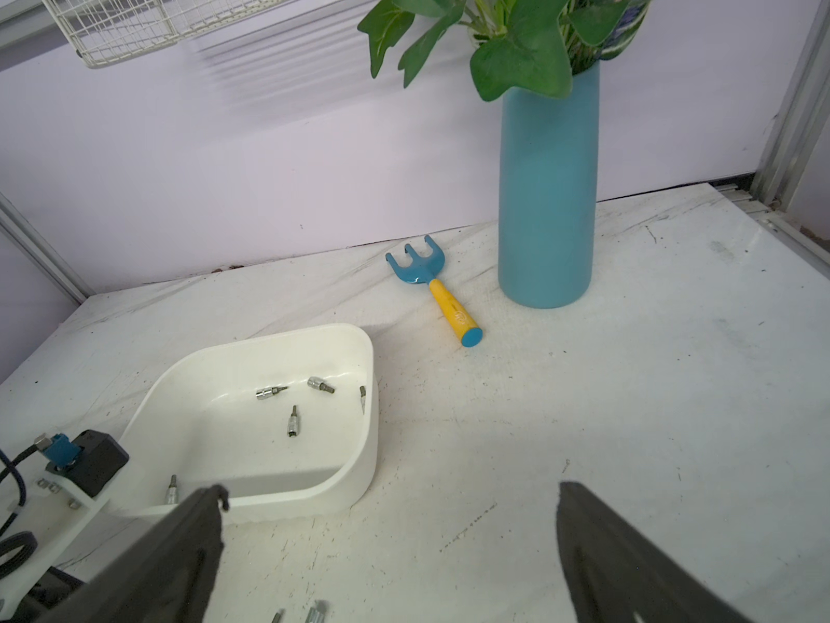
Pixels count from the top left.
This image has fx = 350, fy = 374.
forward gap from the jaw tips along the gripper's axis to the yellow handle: 26 centimeters
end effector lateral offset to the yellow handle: Right: 9 centimeters
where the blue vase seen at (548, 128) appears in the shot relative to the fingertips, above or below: Above
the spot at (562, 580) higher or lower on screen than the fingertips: Lower
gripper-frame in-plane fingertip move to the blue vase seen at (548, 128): Right: 13 centimeters, up: 8 centimeters
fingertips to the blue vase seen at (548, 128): 29 centimeters
